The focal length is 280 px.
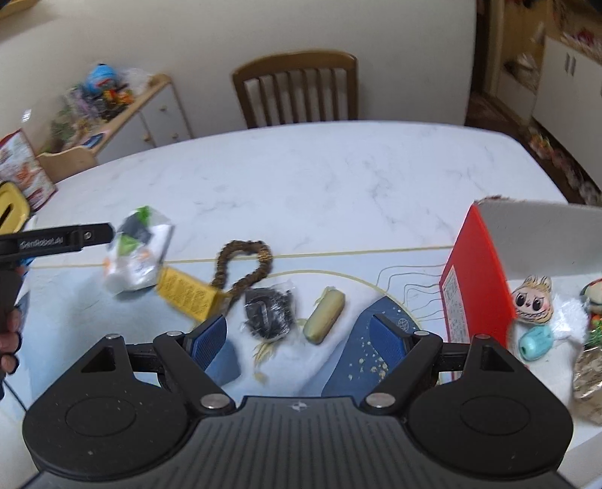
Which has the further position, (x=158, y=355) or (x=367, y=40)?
(x=367, y=40)

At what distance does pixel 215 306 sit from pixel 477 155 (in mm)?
446

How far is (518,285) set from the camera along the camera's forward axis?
233 mm

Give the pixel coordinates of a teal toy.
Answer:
[534, 342]

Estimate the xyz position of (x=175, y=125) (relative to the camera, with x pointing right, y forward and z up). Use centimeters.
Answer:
(-51.4, 100.8, 52.0)

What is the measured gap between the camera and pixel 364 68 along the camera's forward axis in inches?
36.37

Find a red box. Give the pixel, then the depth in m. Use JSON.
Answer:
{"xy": [478, 278], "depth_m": 0.167}

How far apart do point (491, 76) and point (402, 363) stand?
10.484ft

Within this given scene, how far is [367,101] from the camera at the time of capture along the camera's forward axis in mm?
1040

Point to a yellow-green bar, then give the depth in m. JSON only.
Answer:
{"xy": [326, 312], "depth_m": 0.238}

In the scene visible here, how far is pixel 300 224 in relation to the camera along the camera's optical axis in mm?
330

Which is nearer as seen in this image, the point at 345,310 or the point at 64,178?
the point at 345,310

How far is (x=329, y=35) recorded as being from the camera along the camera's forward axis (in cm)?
82.2

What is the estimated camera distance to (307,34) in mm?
823

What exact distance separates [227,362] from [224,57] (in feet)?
3.618

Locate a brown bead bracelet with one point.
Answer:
(241, 267)

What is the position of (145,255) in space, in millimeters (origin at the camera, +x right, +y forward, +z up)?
(-179, 295, -6)

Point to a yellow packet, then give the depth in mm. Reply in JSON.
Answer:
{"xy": [188, 295], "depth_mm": 249}

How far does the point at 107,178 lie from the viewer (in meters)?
0.502

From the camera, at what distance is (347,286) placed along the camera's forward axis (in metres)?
0.271

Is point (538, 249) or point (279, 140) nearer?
point (538, 249)

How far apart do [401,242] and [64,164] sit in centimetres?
84.4
